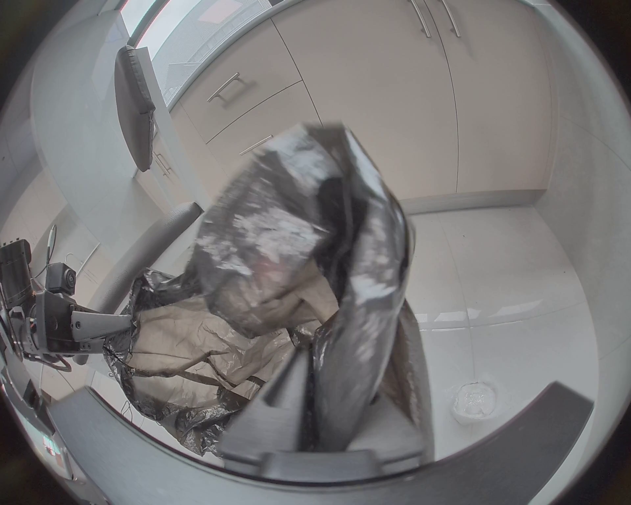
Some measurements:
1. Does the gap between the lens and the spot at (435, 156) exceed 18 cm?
yes
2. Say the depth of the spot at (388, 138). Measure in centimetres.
roughly 40.7 cm
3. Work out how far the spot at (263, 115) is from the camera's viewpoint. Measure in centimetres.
roughly 42.9 cm
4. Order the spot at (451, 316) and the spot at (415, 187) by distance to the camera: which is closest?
the spot at (451, 316)
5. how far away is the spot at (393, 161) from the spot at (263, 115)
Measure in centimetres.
roughly 42.9 cm
